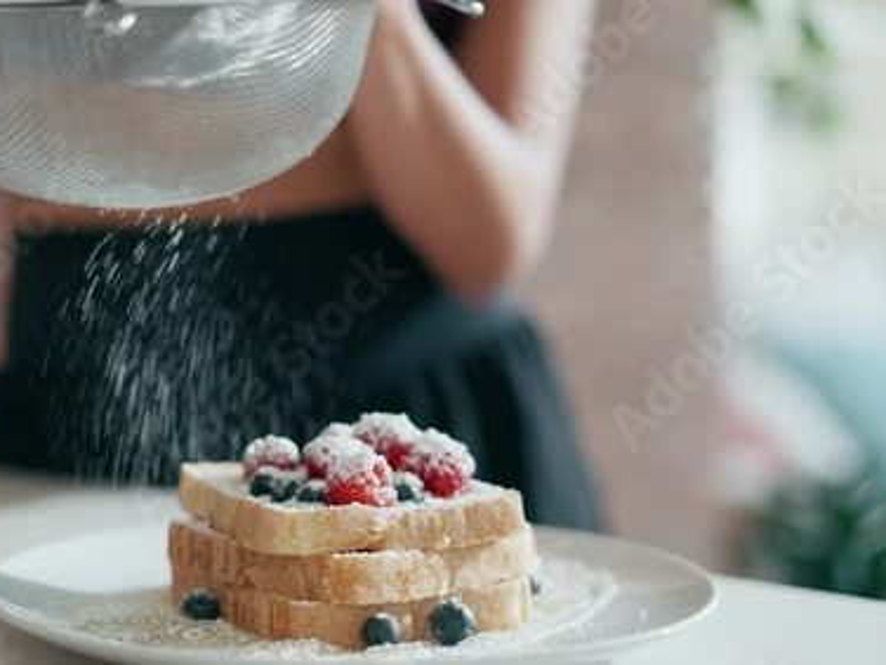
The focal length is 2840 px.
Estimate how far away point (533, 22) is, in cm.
135.2
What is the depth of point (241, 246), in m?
1.326
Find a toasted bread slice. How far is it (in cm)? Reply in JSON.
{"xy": [349, 569], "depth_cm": 95.5}
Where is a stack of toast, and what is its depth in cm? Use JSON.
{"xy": [349, 555], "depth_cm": 96.0}
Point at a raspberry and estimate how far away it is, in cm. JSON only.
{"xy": [441, 463], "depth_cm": 100.7}
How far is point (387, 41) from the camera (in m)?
1.293
